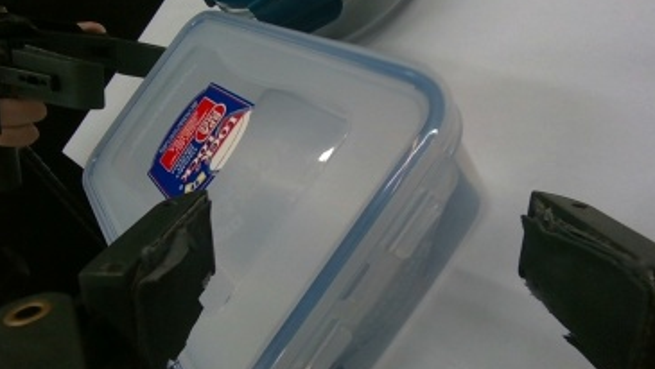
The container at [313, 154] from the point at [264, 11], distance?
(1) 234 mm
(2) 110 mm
(2)
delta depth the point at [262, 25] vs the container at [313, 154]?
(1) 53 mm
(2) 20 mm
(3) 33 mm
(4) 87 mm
(1)
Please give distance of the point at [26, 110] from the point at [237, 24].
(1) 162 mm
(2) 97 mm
(1)
